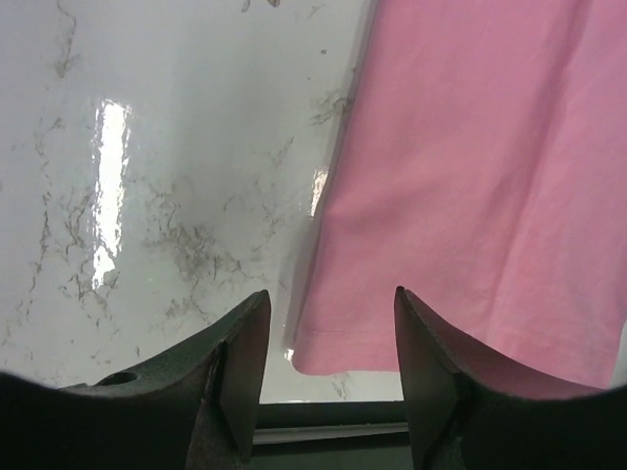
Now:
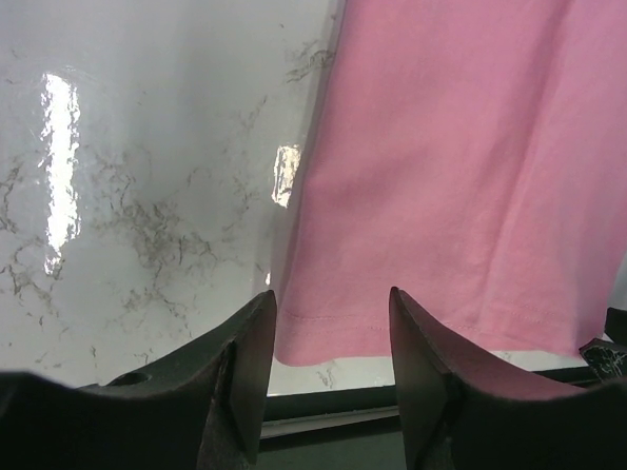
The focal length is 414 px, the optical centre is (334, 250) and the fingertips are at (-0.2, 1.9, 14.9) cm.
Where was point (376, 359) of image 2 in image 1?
[387, 374]
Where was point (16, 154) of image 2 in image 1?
[89, 184]
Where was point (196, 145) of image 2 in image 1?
[232, 178]
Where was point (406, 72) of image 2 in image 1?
[417, 115]
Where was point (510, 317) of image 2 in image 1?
[519, 342]
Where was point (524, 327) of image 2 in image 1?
[533, 352]
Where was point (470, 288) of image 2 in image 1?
[477, 311]
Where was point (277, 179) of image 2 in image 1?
[301, 208]
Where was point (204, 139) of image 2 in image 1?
[239, 173]
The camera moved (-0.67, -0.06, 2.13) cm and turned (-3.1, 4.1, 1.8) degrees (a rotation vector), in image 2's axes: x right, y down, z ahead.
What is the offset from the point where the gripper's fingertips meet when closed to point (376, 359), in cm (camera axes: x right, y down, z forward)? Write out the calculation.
In image 1: (387, 374)
Lens distortion: small
Without the rotation = (387, 374) rotated by (3.1, -4.1, -1.8) degrees = (360, 348)
Parallax in x = 360 - 376 = -16 px
Pixels from centre = 360 - 334 = 26 px
Depth = (focal length · move right - pixels from centre · move ahead) / parallax = (414 · (-0.67) - 26 · 2.13) / (-16) = (-277.38 - 55.38) / (-16) = -332.76 / (-16) = 20.8 cm
Right of the camera = (x - centre x) · depth / focal length = (376 - 334) · 20.8 / 414 = 2.1 cm
Down from the camera = (y - centre y) · depth / focal length = (359 - 250) · 20.8 / 414 = 5.5 cm
From the fingertips = (right, down, depth) - fingertips = (2.1, 5.5, 20.8) - (-0.2, 1.9, 14.9) = (2.3, 3.6, 5.9) cm
Between the fingers? no
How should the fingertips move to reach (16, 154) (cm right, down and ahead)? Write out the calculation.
In image 1: (89, 184)
Lens distortion: small
Without the rotation = (89, 184) rotated by (3.1, -4.1, -1.8) degrees = (42, 166)
Parallax in x = 42 - 16 = 26 px
Pixels from centre = 42 - 334 = -292 px
Depth = (focal length · move right - pixels from centre · move ahead) / parallax = (414 · (-0.67) - (-292) · 2.13) / 26 = (-277.38 - (-621.96)) / 26 = 344.58 / 26 = 13.3 cm
Right of the camera ≈ -10.4 cm
Down from the camera ≈ -3.1 cm
From the fingertips = (right, down, depth) - fingertips = (-10.4, -3.1, 13.3) - (-0.2, 1.9, 14.9) = (-10.2, -5.0, -1.6) cm
Between the fingers? no
